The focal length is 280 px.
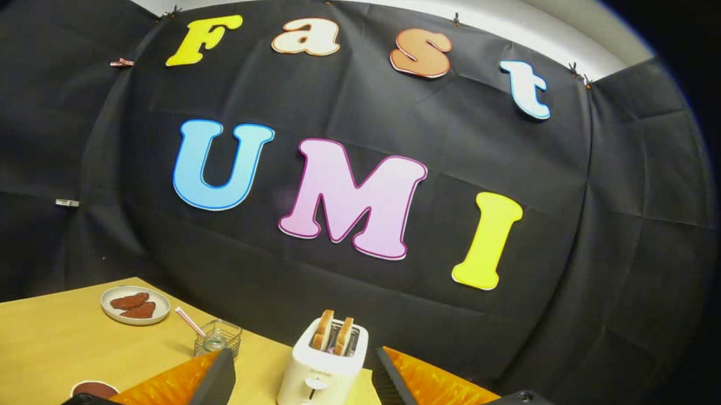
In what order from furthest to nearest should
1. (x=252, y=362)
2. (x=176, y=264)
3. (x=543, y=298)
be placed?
(x=176, y=264) > (x=543, y=298) > (x=252, y=362)

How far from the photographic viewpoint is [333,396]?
35.2 cm

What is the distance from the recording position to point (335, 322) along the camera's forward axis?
1.778 feet

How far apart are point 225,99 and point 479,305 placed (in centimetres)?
103.7

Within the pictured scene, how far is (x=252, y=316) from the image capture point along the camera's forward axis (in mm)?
719

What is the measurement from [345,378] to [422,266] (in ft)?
1.335

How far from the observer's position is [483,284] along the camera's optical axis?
27.02 inches

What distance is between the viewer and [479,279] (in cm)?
68.8

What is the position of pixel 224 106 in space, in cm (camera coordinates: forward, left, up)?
(79.2, 41.5, 37.1)

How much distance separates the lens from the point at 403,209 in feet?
2.363

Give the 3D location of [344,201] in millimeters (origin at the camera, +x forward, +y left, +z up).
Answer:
(732, 40, 3)

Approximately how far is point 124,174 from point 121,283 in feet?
1.567

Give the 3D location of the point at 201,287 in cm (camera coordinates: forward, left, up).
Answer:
(74.0, 48.5, -29.5)

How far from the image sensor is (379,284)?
705 mm

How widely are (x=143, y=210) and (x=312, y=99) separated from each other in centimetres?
71.5

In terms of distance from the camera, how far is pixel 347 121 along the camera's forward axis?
0.756 metres

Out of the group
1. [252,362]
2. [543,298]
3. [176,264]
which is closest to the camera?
[252,362]

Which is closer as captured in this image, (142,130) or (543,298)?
(543,298)

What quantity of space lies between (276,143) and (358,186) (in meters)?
0.273

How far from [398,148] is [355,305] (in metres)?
0.487

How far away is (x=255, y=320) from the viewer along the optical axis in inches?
28.23
